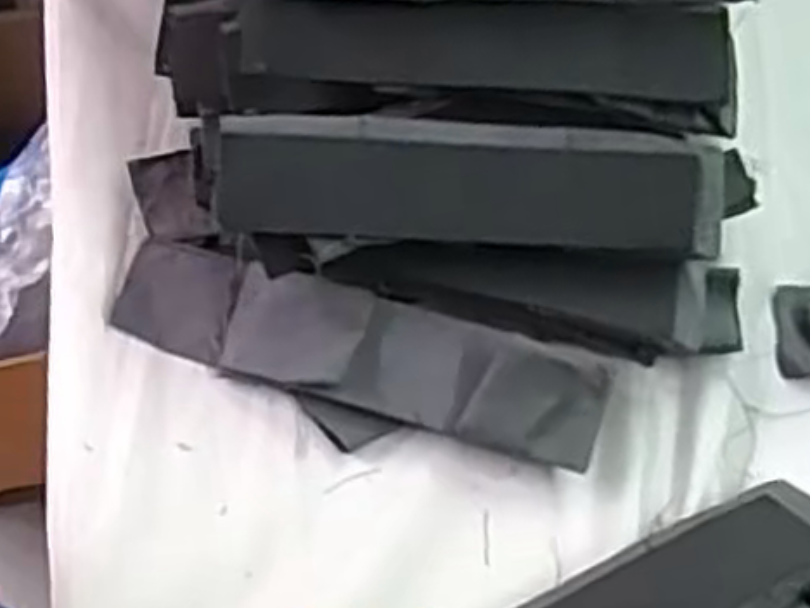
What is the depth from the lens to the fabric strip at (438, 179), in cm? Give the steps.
Edge pixels: (217, 169), (724, 197)
Physical size across the view ≈ 19.4 cm
Size in pixels = √((724 − 217)² + (197 − 169)²) = 508 px
Focal length ≈ 1210 px
Distance from the camera = focal length × physical size ÷ size in pixels = 1210 × 19.4 ÷ 508 = 46.2 cm
